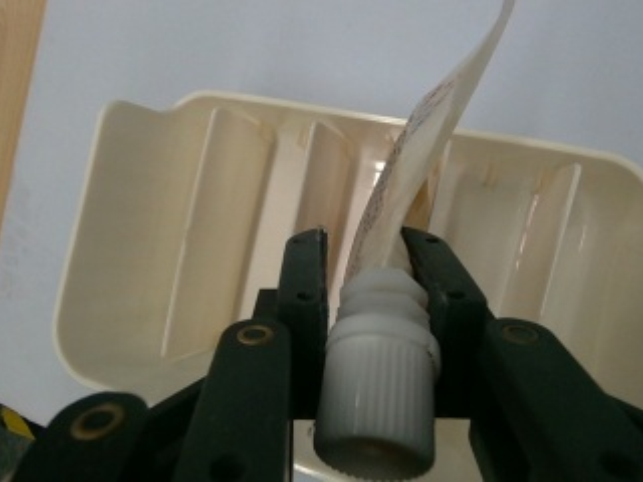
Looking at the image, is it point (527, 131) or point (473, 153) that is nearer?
point (473, 153)

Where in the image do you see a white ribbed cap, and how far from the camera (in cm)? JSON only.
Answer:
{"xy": [378, 396], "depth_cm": 7.2}

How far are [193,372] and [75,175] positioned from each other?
17.6 centimetres

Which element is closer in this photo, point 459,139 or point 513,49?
point 459,139

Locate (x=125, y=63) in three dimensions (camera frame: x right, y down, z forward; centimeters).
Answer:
(-13.1, -11.9, 28.9)

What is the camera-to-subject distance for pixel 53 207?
305 millimetres

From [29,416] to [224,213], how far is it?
0.225 m

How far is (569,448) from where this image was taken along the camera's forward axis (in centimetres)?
5.1

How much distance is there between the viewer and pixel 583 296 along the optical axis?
21.0 centimetres

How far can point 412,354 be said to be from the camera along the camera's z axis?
0.077 m

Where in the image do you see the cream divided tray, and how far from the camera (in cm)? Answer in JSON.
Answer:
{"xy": [163, 201], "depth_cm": 22.9}

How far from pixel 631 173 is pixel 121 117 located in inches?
8.41

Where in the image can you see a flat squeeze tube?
(422, 145)

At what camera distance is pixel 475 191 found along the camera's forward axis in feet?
0.741

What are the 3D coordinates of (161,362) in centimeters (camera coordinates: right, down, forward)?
(-8.0, 6.1, 21.7)

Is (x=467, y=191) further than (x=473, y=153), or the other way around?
(x=467, y=191)

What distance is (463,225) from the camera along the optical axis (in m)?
0.228

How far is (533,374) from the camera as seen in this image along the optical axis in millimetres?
64

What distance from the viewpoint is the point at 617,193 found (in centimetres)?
18.7

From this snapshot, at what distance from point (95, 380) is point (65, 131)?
19.7 centimetres
